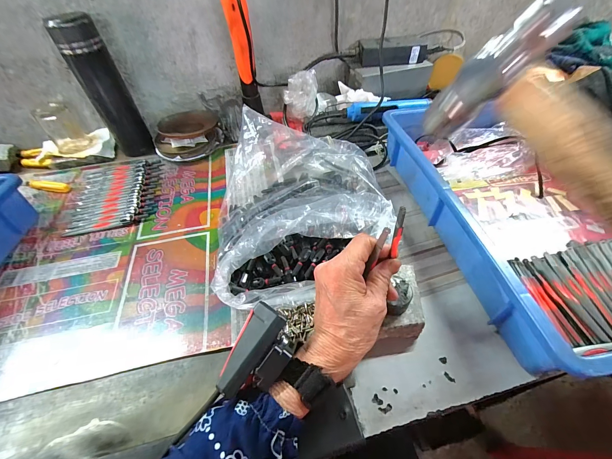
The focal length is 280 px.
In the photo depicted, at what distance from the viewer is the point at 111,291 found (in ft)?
1.164

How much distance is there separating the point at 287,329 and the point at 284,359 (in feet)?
0.321

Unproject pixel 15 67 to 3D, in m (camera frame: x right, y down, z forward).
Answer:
(-0.499, -0.278, 0.475)

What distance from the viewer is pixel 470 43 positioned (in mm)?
652

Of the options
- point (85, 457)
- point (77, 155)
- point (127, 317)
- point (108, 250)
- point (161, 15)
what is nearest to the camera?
point (85, 457)

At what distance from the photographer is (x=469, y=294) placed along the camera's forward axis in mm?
338

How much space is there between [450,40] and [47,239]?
0.871 m

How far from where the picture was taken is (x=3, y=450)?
0.246 metres

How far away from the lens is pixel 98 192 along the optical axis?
1.570 feet

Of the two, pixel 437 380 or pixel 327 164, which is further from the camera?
pixel 327 164

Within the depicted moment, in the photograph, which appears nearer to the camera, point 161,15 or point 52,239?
point 52,239

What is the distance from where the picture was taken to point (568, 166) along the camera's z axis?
0.102m

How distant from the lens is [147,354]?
29.9 cm

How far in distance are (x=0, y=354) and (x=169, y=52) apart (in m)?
0.521

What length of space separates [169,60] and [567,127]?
0.622m

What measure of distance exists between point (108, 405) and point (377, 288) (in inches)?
11.10

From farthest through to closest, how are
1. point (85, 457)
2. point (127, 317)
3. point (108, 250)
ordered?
1. point (108, 250)
2. point (127, 317)
3. point (85, 457)

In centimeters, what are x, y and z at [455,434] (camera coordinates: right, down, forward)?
(40.3, 55.3, 74.4)

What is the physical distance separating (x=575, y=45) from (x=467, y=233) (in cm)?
65.1

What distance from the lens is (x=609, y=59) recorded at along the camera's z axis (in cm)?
60.2

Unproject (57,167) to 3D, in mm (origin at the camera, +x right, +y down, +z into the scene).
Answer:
(-478, -120, 533)

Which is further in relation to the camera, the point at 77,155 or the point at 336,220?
the point at 77,155

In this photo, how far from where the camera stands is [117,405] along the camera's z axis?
267 millimetres
